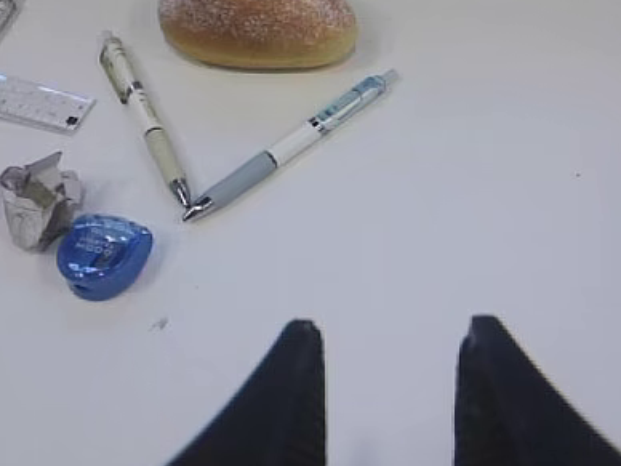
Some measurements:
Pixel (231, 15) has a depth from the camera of 42.3 cm.
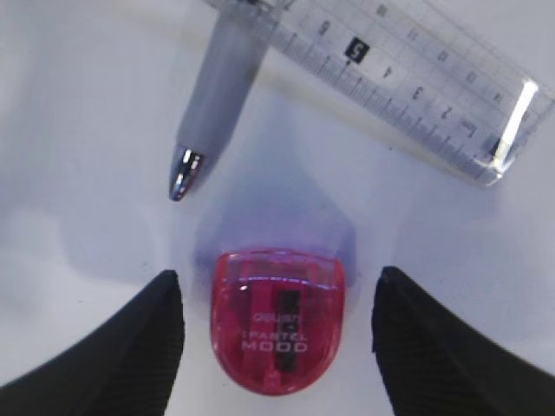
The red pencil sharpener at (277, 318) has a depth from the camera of 11.5 cm.
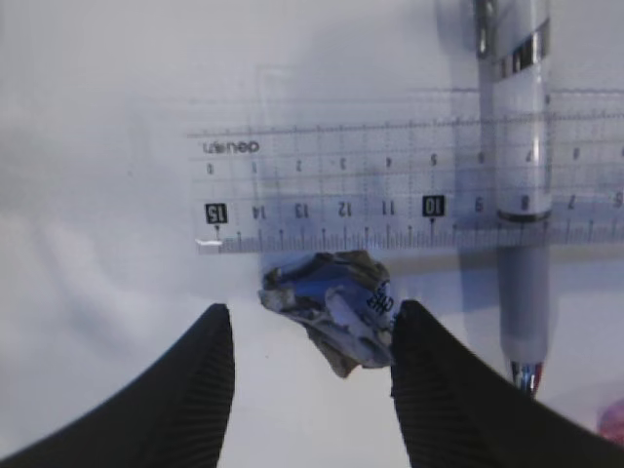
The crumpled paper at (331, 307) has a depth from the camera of 11.7 cm.
